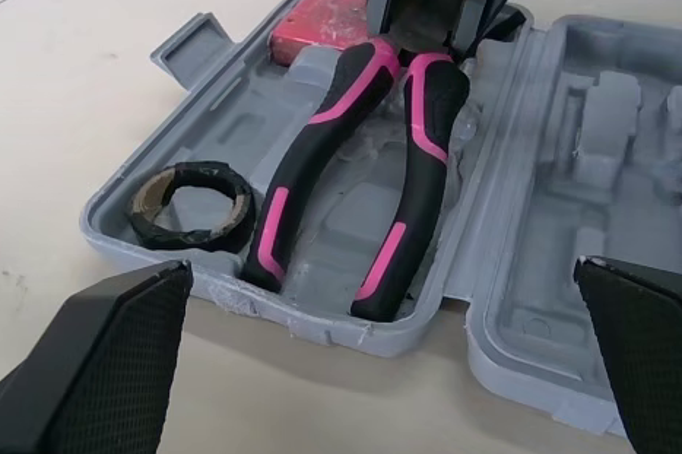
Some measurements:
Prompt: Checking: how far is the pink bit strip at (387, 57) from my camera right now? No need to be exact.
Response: 21 cm.

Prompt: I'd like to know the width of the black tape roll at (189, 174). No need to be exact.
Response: 4 cm.

